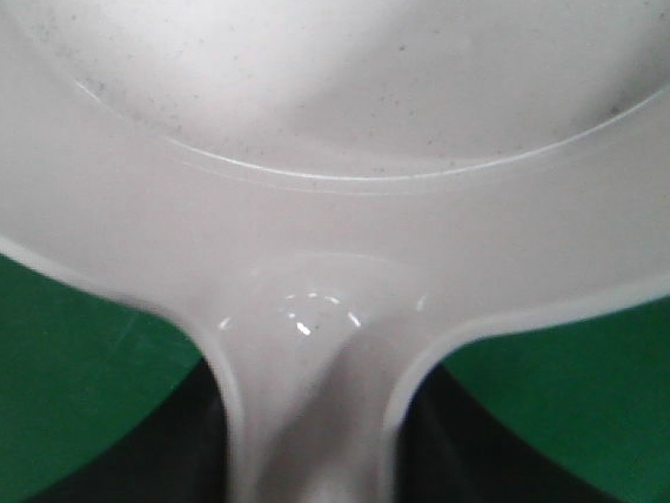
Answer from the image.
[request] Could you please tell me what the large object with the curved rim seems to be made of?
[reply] It seems to be made of smooth, glossy ceramic or plastic.
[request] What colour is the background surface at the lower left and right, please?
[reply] The background surface is dark green.
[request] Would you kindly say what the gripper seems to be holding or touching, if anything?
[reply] Apparently the narrow neck of a white object
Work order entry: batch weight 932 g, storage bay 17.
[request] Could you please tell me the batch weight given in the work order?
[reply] 932 g
[request] What's the depth of the spot at pixel (333,143) in this frame?
[reply] about 14.6 cm
